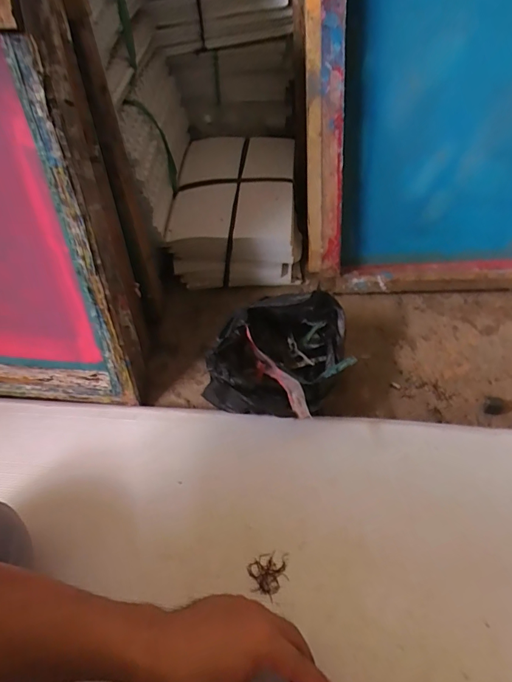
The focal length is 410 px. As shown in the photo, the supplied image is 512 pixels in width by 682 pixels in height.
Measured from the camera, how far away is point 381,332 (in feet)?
2.004

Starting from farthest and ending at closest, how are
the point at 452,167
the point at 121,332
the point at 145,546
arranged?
the point at 452,167
the point at 121,332
the point at 145,546

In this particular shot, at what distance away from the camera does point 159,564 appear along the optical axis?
0.436 meters

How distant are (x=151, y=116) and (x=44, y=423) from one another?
0.447m

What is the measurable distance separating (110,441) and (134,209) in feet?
0.999

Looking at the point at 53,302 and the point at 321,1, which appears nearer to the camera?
the point at 321,1

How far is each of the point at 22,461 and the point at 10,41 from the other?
17.64 inches

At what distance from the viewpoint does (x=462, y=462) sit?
1.517ft

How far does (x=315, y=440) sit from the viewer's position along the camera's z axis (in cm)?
50.5

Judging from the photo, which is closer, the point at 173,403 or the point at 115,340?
the point at 115,340

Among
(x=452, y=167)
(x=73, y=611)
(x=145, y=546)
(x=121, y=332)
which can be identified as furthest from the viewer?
(x=452, y=167)

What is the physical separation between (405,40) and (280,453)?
19.34 inches

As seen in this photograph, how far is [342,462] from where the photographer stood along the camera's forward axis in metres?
0.482

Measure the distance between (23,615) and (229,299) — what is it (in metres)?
0.471

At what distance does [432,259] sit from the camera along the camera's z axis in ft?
2.057

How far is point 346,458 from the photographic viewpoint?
484mm

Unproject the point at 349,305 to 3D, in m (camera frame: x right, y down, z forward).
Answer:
(0.145, -0.055, 0.640)

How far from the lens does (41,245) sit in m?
0.485

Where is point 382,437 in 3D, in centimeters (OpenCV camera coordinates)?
(15.0, 11.5, 49.1)

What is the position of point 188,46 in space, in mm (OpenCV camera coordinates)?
(-106, -459, 644)

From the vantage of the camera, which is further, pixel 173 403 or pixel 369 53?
pixel 173 403

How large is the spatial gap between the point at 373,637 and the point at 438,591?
0.078 m

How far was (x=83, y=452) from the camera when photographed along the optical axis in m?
0.520
